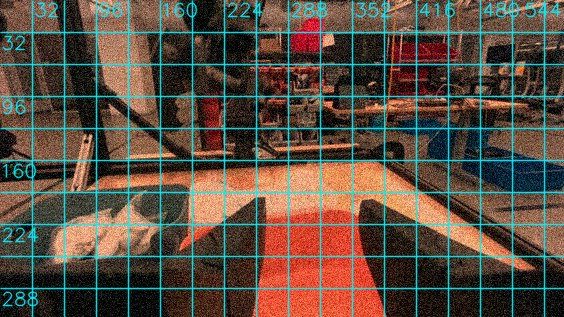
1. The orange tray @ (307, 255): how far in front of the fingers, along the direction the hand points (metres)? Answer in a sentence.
Depth-wise, along the approach, the orange tray @ (307, 255) lies in front of the fingers by 0.214 m.
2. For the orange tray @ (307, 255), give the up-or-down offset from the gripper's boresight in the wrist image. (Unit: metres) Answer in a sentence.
For the arm to point straight at the orange tray @ (307, 255), its up/down shift in the gripper's own frame is 0.197 m down.
